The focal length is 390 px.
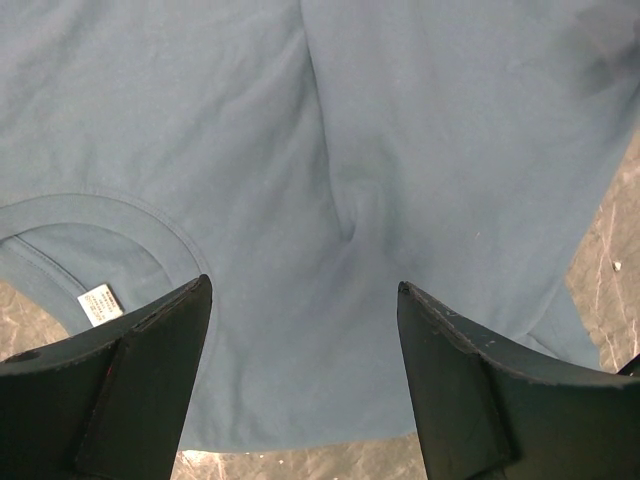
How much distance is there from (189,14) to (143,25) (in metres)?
0.036

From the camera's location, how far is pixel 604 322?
13.10 inches

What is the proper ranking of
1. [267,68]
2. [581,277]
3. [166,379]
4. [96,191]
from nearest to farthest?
[166,379] → [96,191] → [267,68] → [581,277]

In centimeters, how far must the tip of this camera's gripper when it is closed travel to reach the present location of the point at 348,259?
16.0

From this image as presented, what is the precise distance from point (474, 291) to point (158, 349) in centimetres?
27.5

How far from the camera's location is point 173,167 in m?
0.293

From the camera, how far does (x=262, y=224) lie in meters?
0.299

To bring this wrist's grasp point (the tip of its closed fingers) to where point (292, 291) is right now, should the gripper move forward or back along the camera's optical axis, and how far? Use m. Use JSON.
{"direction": "forward", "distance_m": 0.150}

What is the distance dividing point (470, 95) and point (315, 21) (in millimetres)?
142

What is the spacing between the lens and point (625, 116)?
346mm

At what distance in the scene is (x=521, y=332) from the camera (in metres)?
0.322

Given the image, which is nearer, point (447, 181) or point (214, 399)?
point (214, 399)

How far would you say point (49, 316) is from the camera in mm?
276

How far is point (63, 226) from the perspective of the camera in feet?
0.921

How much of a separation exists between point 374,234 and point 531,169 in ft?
0.491

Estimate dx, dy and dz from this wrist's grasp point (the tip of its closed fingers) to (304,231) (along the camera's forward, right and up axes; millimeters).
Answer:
(154, -5, 26)

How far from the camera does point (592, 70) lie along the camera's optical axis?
34.3 centimetres

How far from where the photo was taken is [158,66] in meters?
0.295

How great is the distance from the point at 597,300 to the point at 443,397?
0.317 m

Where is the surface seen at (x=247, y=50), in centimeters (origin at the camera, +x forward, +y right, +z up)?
(30.5, -5.6, 15.1)

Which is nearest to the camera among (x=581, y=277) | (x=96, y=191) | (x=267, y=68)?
(x=96, y=191)

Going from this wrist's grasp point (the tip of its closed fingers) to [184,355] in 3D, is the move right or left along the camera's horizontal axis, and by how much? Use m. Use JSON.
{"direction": "left", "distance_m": 0.036}

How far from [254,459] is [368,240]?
0.186 m

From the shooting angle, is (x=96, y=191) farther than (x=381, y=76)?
No

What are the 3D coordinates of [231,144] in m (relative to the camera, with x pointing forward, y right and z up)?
(0.299, -0.067, 0.075)

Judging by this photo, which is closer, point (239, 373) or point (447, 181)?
point (239, 373)

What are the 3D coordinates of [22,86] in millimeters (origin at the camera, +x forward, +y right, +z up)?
(282, -216, 114)
